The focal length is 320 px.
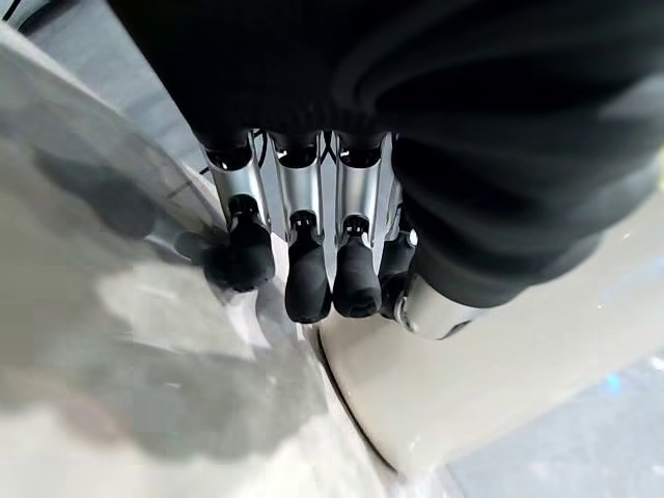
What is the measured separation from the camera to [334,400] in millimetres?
138

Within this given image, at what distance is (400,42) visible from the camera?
45mm

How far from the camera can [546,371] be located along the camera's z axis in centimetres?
13.9

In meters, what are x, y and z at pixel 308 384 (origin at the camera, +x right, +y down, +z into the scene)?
(-0.011, 0.043, 0.120)

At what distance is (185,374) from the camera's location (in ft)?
0.21

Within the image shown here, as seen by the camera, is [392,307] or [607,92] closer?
[607,92]

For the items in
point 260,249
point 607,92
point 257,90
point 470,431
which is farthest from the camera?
point 470,431

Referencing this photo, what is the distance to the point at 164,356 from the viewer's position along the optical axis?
62 millimetres

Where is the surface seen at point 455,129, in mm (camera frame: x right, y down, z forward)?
(18, -21, 50)

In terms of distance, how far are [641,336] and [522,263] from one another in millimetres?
116

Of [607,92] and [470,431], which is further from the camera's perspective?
[470,431]

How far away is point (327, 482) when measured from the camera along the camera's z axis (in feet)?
0.30

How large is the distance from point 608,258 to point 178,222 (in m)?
0.16

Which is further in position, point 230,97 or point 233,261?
point 233,261

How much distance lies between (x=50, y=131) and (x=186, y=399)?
6.4cm

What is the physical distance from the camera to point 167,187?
0.11 m

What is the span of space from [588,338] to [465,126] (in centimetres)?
13.0

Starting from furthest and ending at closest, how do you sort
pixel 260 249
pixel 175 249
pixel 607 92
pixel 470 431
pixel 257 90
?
pixel 470 431
pixel 260 249
pixel 175 249
pixel 257 90
pixel 607 92

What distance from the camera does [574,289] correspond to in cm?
13.0

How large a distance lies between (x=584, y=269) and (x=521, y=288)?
3.17 inches

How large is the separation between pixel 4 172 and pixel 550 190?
0.09 m

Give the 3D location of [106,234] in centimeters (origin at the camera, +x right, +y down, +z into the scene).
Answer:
(-4.8, -0.7, 6.7)

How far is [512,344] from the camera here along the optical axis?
0.14 meters
